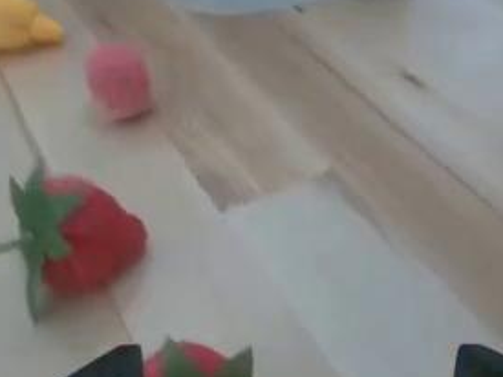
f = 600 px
Q1. Which side of the image should the small pink berry move toward to become horizontally centred?
A1. Right

Q2. Does the small pink berry have a width larger than 0.9cm?
A2. Yes

